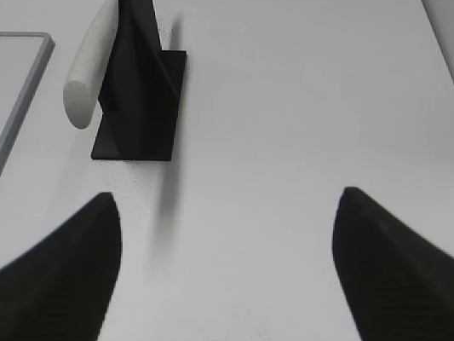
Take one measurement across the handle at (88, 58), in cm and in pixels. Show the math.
True size ≈ 2.3 cm
Opposite edges: (76, 54), (107, 64)
Size in pixels = √((107 - 76)² + (64 - 54)²) = 33 px
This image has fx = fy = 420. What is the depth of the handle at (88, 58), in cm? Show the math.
Depth = focal length × true size / size in pixels = 420 × 2.3 / 33 = 29.3 cm
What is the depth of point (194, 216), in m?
0.374
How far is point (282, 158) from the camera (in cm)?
41.0
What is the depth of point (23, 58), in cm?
48.8
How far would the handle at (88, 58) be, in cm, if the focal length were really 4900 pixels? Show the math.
Depth = focal length × true size / size in pixels = 4900 × 2.3 / 33 = 341.5 cm
